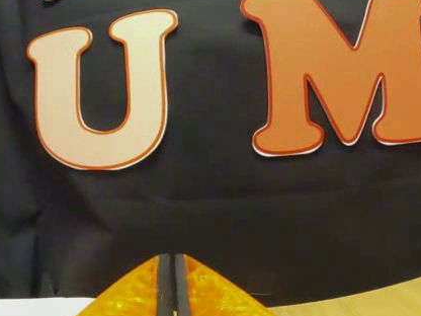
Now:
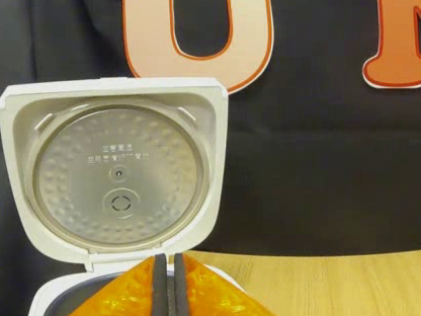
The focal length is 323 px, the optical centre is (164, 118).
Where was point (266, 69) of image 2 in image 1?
[159, 144]
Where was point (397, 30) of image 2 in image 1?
[286, 100]
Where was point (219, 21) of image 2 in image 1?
[118, 97]
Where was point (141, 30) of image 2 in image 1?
[50, 104]
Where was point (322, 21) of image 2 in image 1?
[213, 95]
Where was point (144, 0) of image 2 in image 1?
[54, 74]
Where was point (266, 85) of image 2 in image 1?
[161, 158]
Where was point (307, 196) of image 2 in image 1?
[208, 259]
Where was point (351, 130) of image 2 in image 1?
[245, 196]
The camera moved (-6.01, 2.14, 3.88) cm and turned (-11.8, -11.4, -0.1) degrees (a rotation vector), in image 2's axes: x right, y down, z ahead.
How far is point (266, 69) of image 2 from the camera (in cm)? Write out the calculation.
In image 1: (159, 144)
Lens distortion: too large to triangulate
Depth ~ 47.0 cm
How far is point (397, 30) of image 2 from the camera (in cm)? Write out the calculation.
In image 1: (286, 100)
Lens distortion: too large to triangulate
Depth ~ 35.9 cm
